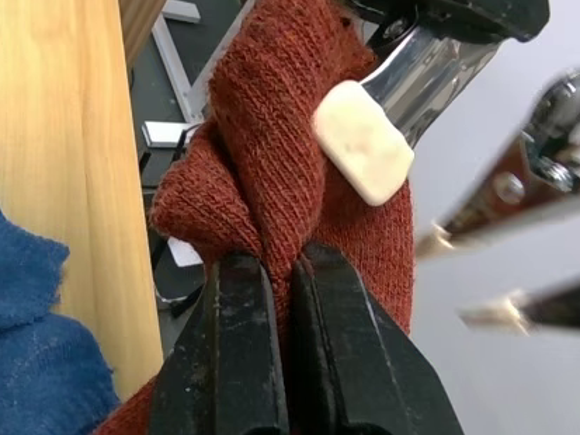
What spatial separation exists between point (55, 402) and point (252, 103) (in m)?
0.186

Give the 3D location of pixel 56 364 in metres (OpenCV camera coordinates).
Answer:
(-0.100, 0.063, 0.228)

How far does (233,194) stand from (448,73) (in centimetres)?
5.3

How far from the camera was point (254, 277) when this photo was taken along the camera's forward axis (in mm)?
82

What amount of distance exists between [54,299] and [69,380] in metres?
0.038

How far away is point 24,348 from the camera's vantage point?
22.2cm

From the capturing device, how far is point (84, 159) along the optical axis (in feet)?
0.985

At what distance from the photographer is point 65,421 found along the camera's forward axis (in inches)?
8.60

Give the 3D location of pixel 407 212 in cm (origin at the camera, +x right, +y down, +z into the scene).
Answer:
(2.3, -0.1, 11.3)

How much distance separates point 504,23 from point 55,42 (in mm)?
311

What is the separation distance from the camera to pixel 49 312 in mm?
239

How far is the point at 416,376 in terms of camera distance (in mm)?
68

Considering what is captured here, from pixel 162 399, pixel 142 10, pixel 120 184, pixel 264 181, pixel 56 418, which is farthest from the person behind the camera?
pixel 142 10

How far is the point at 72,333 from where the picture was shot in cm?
23.8

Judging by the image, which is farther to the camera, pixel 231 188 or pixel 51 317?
pixel 51 317

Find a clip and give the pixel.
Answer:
(544,177)

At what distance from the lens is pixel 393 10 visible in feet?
0.330

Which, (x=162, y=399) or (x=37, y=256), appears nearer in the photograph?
(x=162, y=399)
